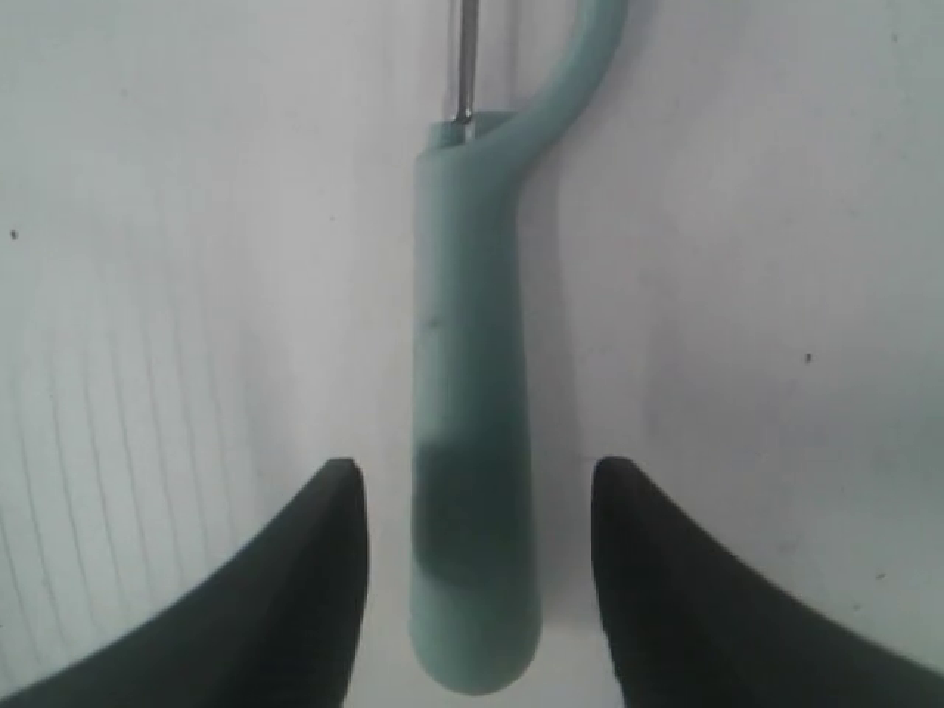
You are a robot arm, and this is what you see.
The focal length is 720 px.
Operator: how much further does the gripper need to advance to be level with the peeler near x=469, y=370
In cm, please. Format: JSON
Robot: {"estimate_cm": 1.2}
